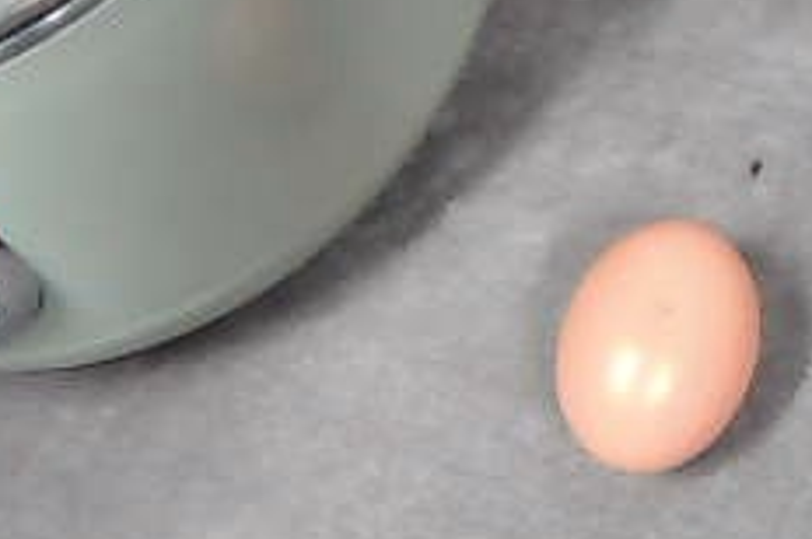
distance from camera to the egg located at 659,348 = 34.6 cm.
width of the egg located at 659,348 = 4.5 cm.
